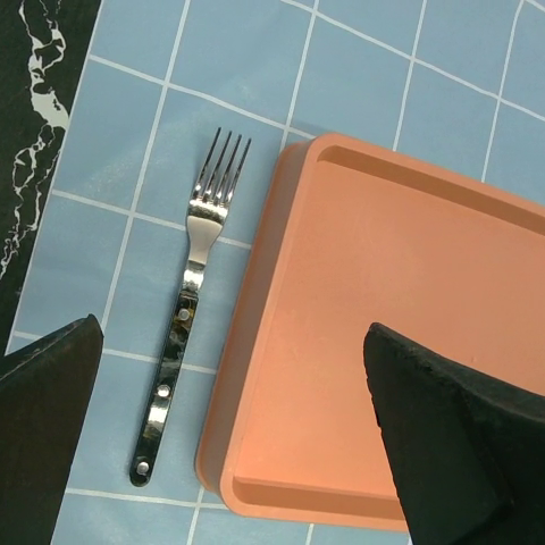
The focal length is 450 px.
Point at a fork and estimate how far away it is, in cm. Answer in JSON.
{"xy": [214, 190], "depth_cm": 27.4}
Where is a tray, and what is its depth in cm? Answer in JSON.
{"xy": [372, 235], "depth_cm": 29.1}
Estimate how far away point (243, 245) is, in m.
0.28
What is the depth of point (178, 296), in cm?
26.1
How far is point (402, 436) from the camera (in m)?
0.12
